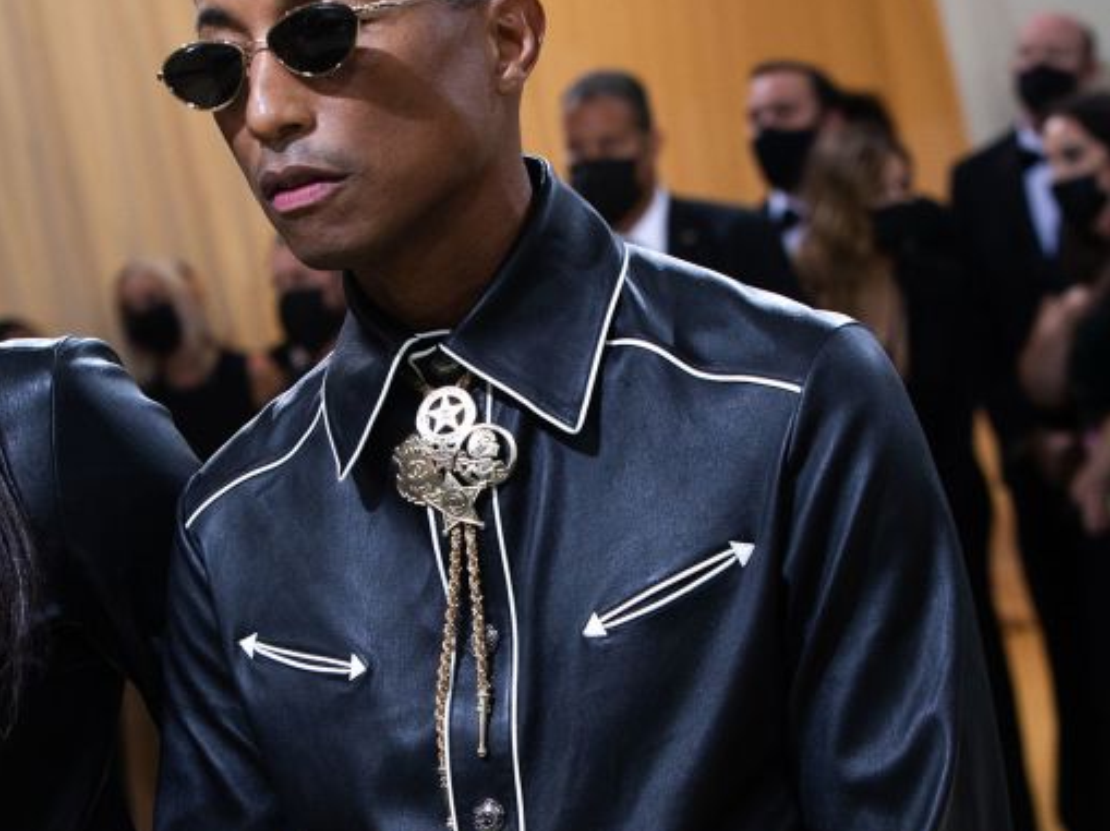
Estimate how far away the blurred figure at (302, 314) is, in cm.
757.8
